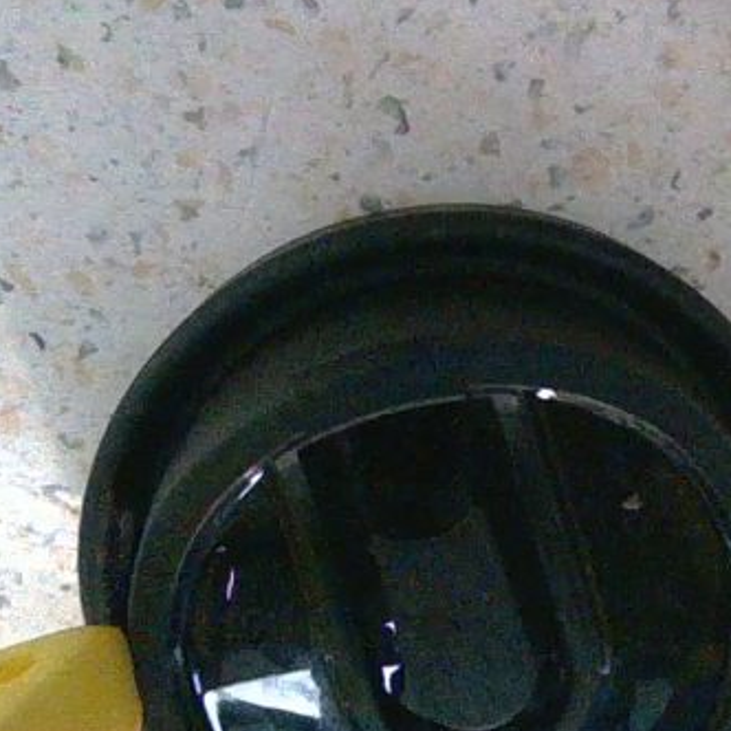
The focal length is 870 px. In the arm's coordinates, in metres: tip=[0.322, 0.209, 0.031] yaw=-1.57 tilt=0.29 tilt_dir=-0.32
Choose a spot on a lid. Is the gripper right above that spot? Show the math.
Lid: at (454, 531)
Going straight down, the gripper lands at: (501, 668)
Gap right in the image ≈ -0.005 m
Gap up in the image ≈ 0.017 m
Image right, in the arm's axes = (cos(yaw), sin(yaw)) = (cos(-1.57), sin(-1.57)) = (0.001, -1.000)
Image up, in the arm's axes = (-sin(yaw), cos(yaw)) = (1.000, 0.001)
Move = gap right * image right + gap up * image up = -0.005 * (0.001, -1.000) + 0.017 * (1.000, 0.001) = (0.017, 0.005) m
New position = tip + move = (0.322, 0.209) + (0.017, 0.005) = (0.339, 0.214) m
Distance to move = sqrt(0.017^2 + 0.005^2) = 0.018 m
Lined up (within 0.02 m)? 0.018 < 0.02, so yes
